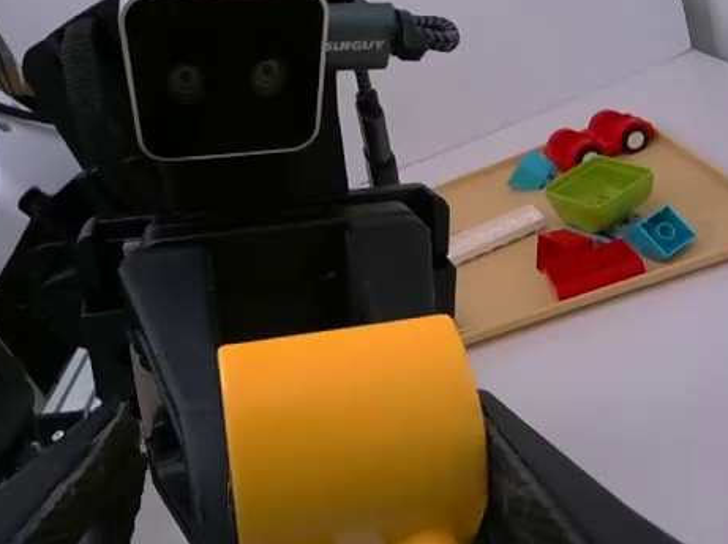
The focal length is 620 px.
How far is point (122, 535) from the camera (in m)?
0.088
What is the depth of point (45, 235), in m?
0.249
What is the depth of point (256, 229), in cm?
15.0
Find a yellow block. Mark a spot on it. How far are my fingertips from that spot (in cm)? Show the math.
Where the fingertips would meet: pixel (300, 426), depth ≈ 9.5 cm
Yellow block: pixel (354, 424), depth ≈ 7.1 cm
Forward = object depth − fingertip depth = 7.1 − 9.5 = -2.4 cm
Right of the fingertips ≈ 0.6 cm
Down from the fingertips ≈ -0.9 cm
Total distance = √(forward² + right² + down²) = √((-2.4)² + 0.6² + (-0.9)²) = 2.6 cm
